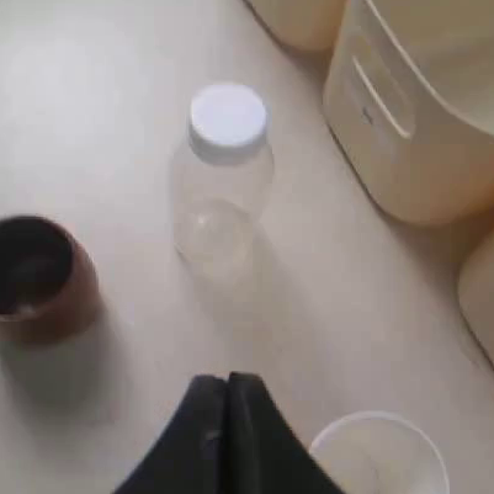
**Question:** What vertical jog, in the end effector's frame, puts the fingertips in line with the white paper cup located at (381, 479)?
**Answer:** 19 cm down.

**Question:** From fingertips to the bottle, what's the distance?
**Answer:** roughly 20 cm

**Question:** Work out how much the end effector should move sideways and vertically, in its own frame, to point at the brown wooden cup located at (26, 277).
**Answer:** You'd move 13 cm left and 7 cm down.

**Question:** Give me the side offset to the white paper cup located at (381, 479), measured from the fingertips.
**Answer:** Probably 10 cm right.

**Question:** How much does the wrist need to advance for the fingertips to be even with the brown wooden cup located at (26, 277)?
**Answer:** 25 cm ahead.

